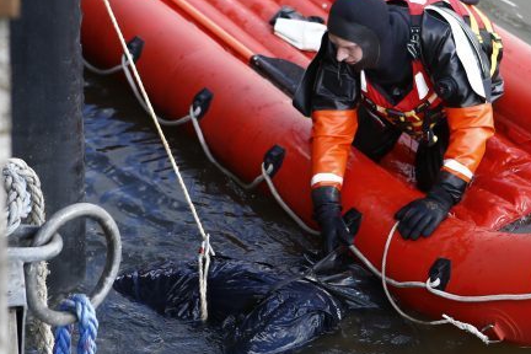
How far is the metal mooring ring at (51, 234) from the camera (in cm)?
225.4
